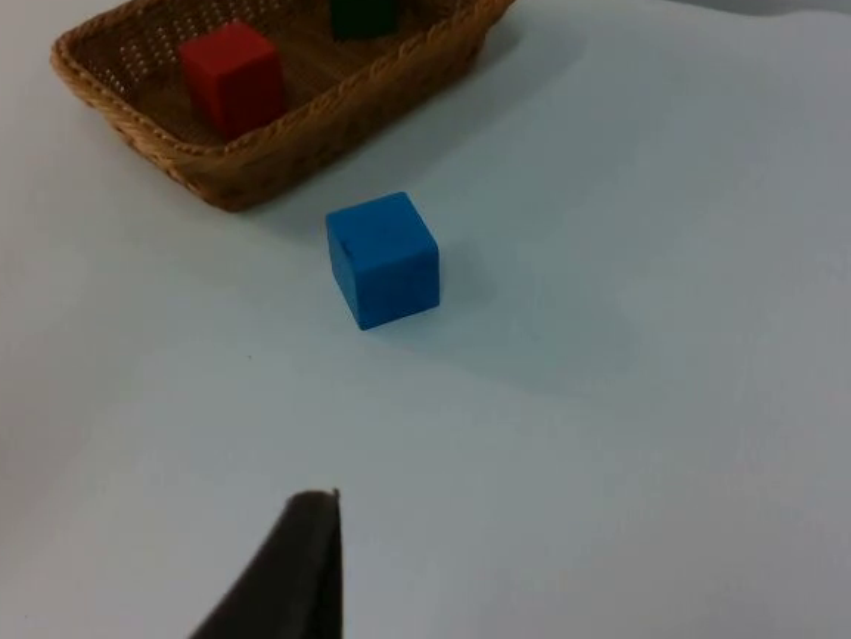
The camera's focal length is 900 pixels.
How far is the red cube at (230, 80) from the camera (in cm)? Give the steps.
Physical size ~ 6.7 cm
Edge pixels: (192, 98), (280, 59)
Apparent size = sqrt((280 - 192)**2 + (98 - 59)**2) = 96 px
Depth = focal length * physical size / apparent size = 900 * 6.7 / 96 = 62.8 cm
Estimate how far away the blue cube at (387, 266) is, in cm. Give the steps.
Physical size ~ 6.7 cm
Edge pixels: (366, 202), (404, 316)
Apparent size = sqrt((404 - 366)**2 + (316 - 202)**2) = 120 px
Depth = focal length * physical size / apparent size = 900 * 6.7 / 120 = 50.2 cm
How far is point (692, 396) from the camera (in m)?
0.46
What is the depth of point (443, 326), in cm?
50.4
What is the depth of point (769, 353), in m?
0.48
